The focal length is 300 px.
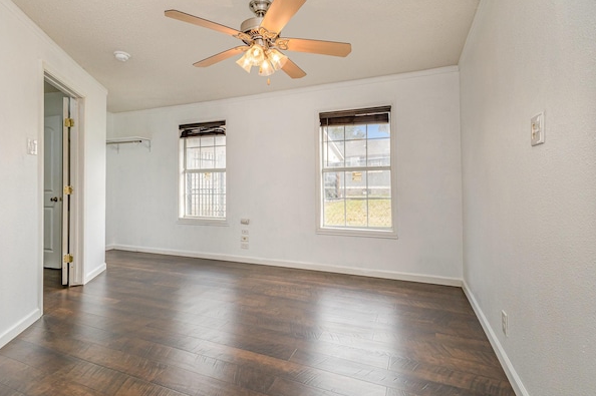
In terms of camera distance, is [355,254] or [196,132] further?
[196,132]

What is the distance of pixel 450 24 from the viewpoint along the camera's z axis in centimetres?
259

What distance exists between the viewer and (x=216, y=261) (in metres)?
4.61

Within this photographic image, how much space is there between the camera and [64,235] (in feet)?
11.4

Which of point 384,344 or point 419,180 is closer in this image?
point 384,344

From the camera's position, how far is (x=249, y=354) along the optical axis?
2041mm

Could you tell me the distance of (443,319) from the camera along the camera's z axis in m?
2.63

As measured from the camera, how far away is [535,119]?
4.66 feet

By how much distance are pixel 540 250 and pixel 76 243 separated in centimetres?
422

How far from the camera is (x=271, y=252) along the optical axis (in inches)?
173

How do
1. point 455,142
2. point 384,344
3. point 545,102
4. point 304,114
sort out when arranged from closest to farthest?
point 545,102 < point 384,344 < point 455,142 < point 304,114

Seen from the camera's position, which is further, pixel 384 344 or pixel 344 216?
pixel 344 216

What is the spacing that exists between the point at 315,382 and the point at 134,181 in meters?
4.73

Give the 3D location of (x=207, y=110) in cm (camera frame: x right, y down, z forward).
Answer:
(-145, -139, 473)

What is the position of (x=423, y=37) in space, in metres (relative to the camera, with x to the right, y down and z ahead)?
(1.17, -1.50, 2.81)

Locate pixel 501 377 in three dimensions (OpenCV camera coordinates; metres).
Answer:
(1.19, 1.05, 1.82)

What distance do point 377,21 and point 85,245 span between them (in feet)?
12.9

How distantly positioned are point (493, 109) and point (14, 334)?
3.86 metres

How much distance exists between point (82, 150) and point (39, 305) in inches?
68.4

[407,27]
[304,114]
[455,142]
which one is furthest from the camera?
[304,114]

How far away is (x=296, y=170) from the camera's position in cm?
422

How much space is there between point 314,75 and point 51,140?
3.68m

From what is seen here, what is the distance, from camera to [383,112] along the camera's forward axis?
3835 millimetres
